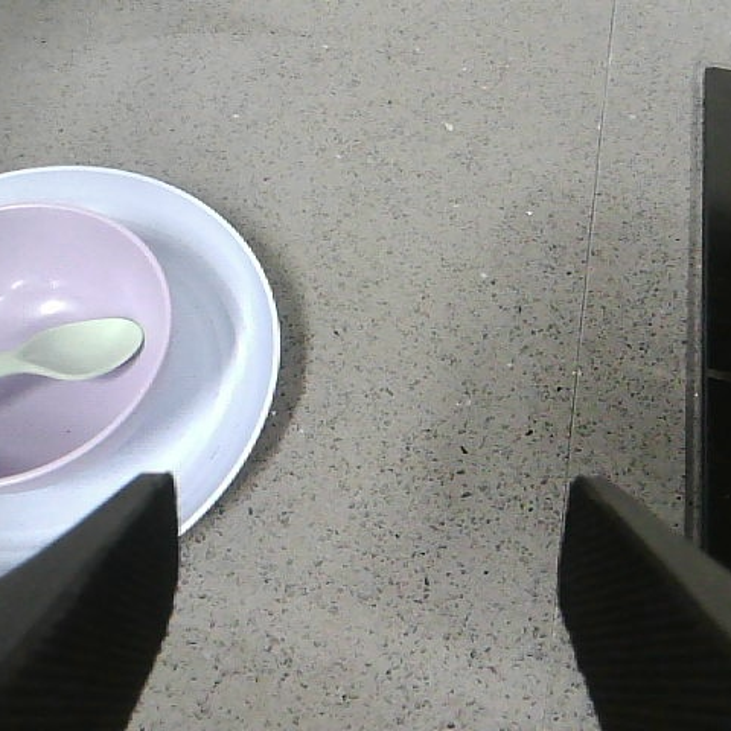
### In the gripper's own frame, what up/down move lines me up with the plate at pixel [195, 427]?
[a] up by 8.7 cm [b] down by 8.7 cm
[b]

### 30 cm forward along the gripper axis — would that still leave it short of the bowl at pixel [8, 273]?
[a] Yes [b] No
[b]

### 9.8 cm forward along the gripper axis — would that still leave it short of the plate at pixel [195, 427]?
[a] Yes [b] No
[a]

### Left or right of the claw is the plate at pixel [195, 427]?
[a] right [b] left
[b]

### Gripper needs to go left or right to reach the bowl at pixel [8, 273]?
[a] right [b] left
[b]

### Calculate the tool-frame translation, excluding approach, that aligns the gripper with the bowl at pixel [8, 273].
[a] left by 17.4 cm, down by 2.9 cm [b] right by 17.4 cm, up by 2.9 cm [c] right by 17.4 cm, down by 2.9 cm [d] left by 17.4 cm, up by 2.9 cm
[a]

